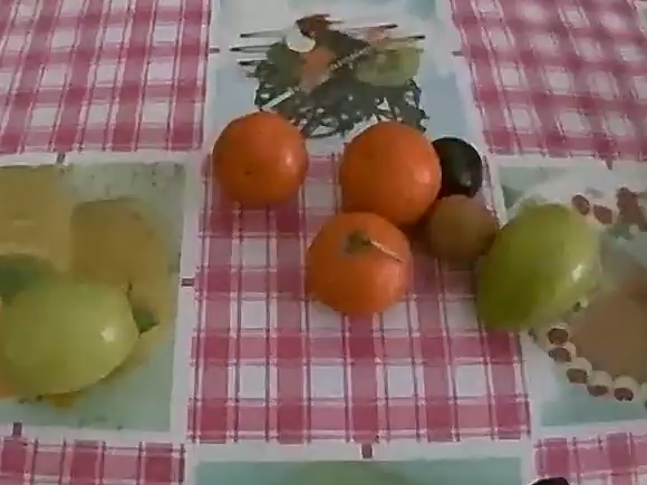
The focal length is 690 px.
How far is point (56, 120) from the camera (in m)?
0.30
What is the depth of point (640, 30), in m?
0.32
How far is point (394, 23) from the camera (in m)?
0.32
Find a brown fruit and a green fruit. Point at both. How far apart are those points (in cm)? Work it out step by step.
Brown fruit: at (461, 229), depth ≈ 24.2 cm
Green fruit: at (541, 263), depth ≈ 22.2 cm
Difference across the image ≈ 2.7 cm
Depth difference = 24.2 - 22.2 = 2.0 cm
Distance = √(difference across the image² + depth difference²) = √(2.7² + 2.0²) = 3.4 cm
